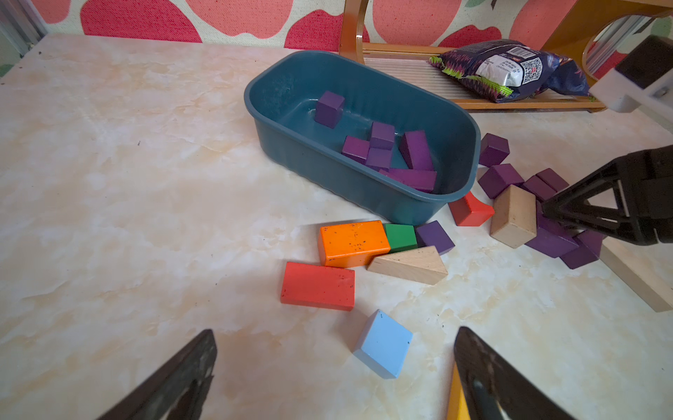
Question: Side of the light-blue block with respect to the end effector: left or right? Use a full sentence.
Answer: The side of the gripper that the light-blue block is on is the right.

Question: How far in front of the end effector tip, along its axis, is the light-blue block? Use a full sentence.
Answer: The light-blue block lies ahead of the gripper tips, along the gripper axis, by 1.7 inches.

